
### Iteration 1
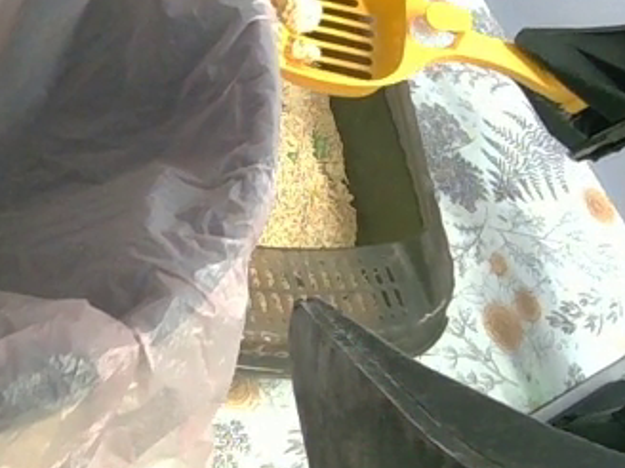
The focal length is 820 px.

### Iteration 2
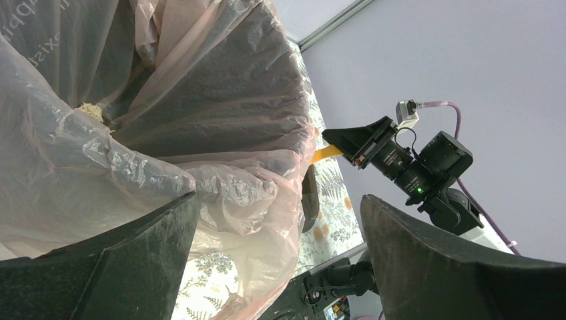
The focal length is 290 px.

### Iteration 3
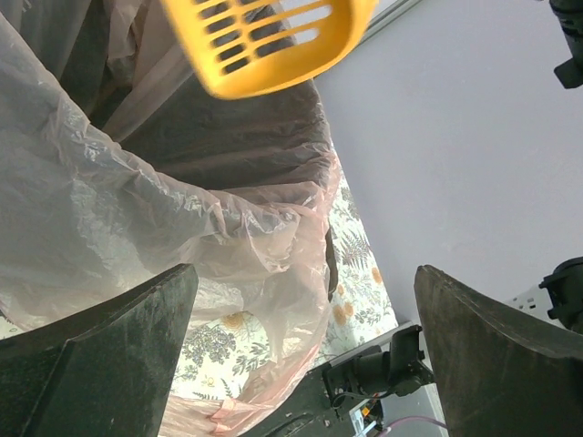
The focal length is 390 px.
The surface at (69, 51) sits 11.7in from the camera.
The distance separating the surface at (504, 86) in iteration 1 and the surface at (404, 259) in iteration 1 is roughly 14.5in.
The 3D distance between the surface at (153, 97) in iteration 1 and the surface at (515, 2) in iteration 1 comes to 30.1in.
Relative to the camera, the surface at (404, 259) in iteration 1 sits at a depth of 21.2in.
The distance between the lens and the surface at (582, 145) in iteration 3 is 29.2in.
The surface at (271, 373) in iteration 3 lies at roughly 9.6in from the camera.
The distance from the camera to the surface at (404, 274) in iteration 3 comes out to 37.7in.
